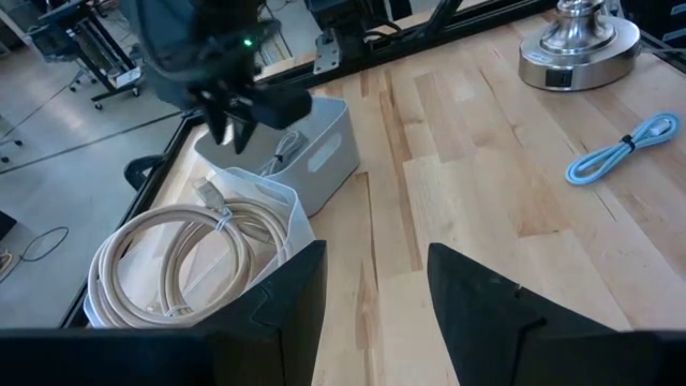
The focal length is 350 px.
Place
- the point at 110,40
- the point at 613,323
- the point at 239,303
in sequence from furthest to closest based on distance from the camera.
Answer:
the point at 110,40
the point at 613,323
the point at 239,303

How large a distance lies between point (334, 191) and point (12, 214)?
3601 millimetres

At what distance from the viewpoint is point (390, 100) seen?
537mm

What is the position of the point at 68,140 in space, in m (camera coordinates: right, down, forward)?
(-2.894, -0.571, 3.572)

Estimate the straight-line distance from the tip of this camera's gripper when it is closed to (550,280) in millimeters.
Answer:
229

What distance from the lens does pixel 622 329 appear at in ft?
0.774

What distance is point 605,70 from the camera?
38.9cm

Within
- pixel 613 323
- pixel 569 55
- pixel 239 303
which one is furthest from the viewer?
pixel 569 55

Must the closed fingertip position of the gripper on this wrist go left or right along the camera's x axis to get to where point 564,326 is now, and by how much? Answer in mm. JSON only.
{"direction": "right", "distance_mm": 27}

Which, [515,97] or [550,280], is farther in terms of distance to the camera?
[515,97]

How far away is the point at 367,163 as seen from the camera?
0.447 metres

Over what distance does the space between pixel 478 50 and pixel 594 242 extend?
0.390 metres

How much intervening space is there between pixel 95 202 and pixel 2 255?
2.247 ft

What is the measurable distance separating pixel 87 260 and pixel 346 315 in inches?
92.62

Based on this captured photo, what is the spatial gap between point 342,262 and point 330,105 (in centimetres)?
20.3

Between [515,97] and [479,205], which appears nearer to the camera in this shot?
[479,205]

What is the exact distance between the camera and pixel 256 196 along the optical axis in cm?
40.4

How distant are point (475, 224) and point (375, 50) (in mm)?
413

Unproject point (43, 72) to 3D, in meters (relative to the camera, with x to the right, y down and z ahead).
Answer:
(-3.953, -1.611, 4.485)

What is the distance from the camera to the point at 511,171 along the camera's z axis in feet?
1.189

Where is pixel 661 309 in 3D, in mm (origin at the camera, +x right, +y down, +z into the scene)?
(217, 78, 237)

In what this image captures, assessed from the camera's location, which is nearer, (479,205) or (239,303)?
(239,303)

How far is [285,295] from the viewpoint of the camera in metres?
0.071

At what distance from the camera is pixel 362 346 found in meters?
0.286

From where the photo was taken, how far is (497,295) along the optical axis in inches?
2.76

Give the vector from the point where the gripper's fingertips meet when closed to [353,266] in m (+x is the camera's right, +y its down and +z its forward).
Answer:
(-0.003, 0.051, 0.235)

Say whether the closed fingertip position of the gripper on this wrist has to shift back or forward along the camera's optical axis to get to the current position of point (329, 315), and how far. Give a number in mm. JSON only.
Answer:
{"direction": "forward", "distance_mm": 205}
